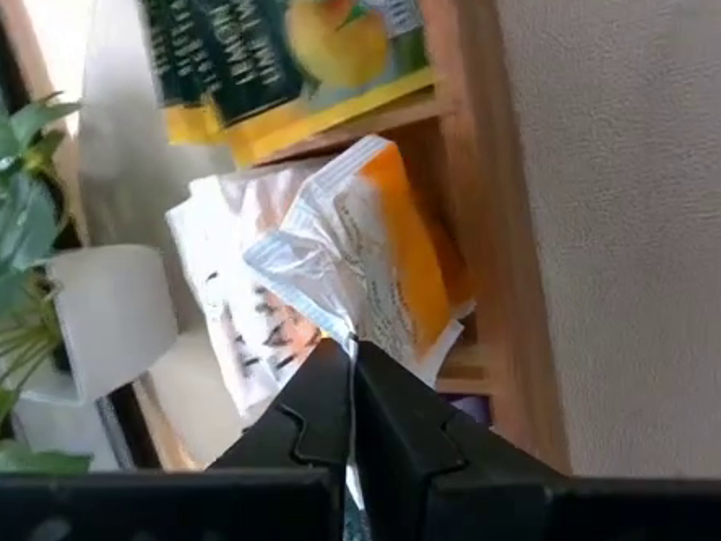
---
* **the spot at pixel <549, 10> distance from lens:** 16.2cm
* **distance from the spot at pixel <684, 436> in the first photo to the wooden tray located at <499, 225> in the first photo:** 9.6cm
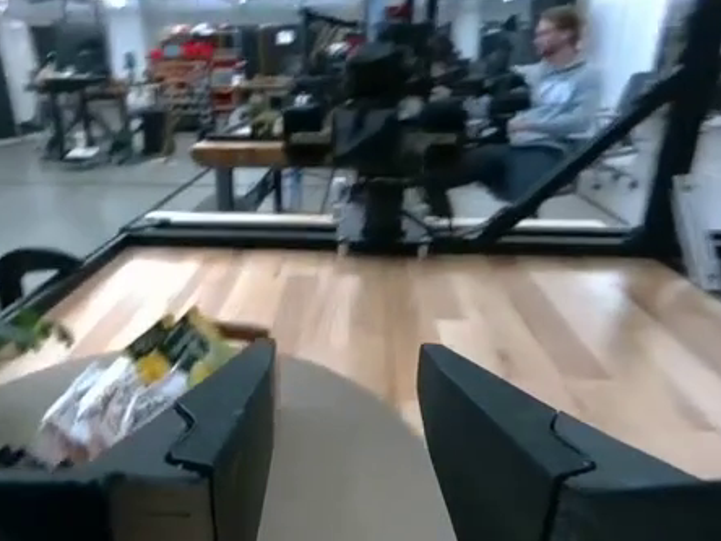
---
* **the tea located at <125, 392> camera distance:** 27.2cm
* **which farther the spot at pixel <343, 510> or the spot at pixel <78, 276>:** the spot at pixel <78, 276>
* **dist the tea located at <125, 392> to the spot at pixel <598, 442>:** 26.0cm
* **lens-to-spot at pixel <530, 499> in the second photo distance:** 6.7cm
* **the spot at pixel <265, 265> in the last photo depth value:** 67.1cm
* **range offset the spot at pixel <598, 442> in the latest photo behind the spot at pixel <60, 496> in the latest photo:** 3.7cm
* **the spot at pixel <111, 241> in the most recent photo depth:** 70.0cm
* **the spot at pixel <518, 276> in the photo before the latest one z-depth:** 15.4cm
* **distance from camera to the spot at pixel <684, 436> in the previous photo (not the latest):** 17.2cm
